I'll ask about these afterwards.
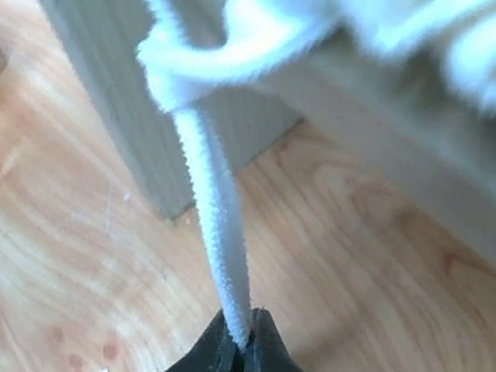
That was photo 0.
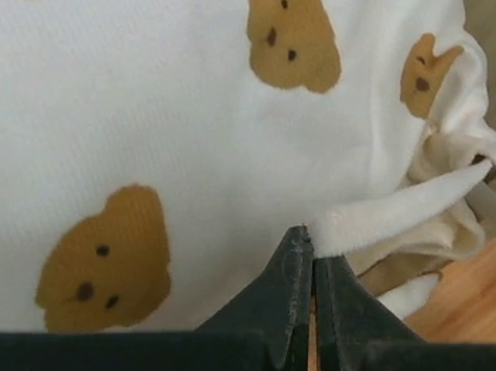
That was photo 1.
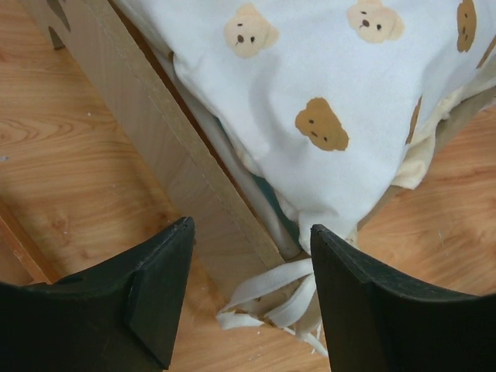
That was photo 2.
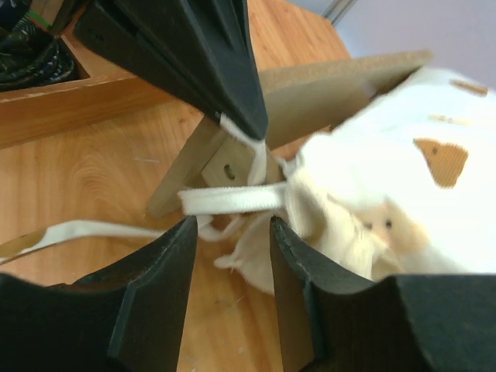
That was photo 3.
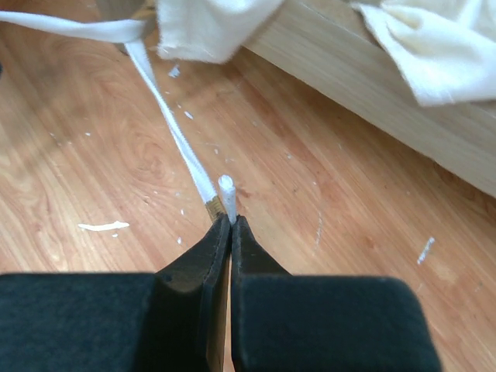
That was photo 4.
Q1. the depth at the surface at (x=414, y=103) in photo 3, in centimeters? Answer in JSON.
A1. {"value_cm": 24.4}

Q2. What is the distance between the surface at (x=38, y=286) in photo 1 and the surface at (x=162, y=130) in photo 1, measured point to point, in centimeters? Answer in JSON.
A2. {"value_cm": 4.4}

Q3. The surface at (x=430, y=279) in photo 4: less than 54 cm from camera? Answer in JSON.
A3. {"value": true}

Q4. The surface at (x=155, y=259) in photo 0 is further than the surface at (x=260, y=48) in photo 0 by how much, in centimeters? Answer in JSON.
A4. {"value_cm": 12.4}

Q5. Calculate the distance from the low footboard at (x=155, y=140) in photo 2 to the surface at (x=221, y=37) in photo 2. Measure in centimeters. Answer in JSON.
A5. {"value_cm": 8.2}

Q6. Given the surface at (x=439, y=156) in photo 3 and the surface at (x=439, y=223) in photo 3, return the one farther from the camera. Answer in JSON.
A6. {"value": "surface at (x=439, y=156) in photo 3"}

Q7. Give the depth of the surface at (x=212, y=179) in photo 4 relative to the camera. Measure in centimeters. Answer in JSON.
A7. {"value_cm": 23.6}

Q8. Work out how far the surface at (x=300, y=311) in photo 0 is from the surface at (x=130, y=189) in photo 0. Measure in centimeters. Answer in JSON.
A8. {"value_cm": 7.7}

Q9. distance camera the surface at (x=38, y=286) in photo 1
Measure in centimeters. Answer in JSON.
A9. {"value_cm": 12.7}

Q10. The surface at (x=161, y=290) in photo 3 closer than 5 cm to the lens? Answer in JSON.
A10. {"value": false}

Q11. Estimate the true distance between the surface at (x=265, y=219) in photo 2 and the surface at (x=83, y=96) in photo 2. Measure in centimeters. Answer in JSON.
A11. {"value_cm": 22.7}

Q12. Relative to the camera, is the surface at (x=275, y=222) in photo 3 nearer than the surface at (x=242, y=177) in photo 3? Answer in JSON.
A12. {"value": true}

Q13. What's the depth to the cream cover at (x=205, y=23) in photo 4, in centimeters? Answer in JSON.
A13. {"value_cm": 14.8}

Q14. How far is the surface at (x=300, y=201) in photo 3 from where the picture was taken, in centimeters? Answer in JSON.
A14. {"value_cm": 13.4}

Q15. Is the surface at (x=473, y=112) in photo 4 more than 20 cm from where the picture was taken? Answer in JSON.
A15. {"value": false}

